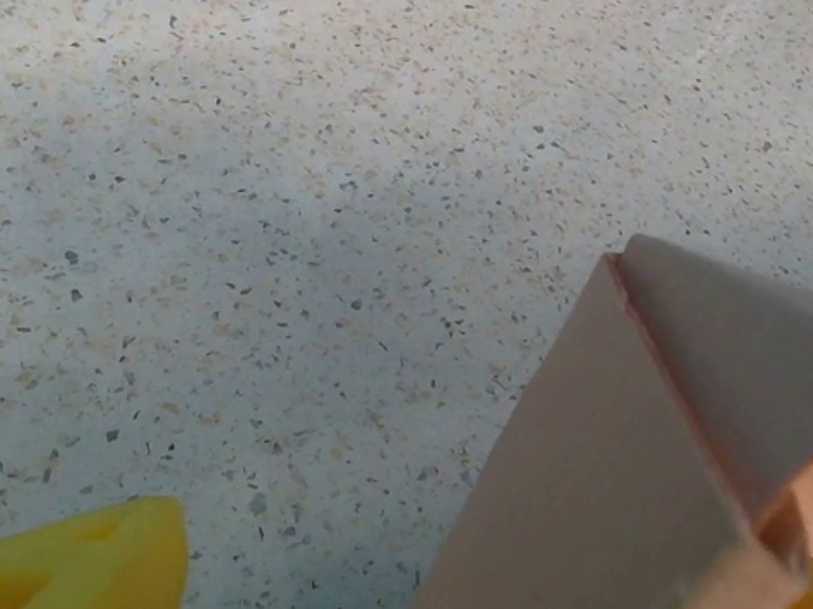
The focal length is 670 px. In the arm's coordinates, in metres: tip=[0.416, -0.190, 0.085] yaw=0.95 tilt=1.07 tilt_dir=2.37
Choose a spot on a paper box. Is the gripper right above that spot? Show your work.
Paper box: at (716, 417)
Spot straight below the gripper: (301, 606)
Gap right in the image ≈ 0.012 m
Gap up in the image ≈ -0.003 m
Image right, in the arm's axes = (cos(yaw), sin(yaw)) = (cos(0.95), sin(0.95)) = (0.582, 0.813)
Image up, in the arm's axes = (-sin(yaw), cos(yaw)) = (-0.813, 0.582)
Move = gap right × image right + gap up × image up = 0.012 × (0.582, 0.813) + (-0.003) × (-0.813, 0.582) = (0.009, 0.008) m
New position = tip + move = (0.416, -0.190) + (0.009, 0.008) = (0.425, -0.182) m
Distance to move = √(0.009² + 0.008²) = 0.012 m
Lined up (within 0.02 m)? 0.012 < 0.02, so yes
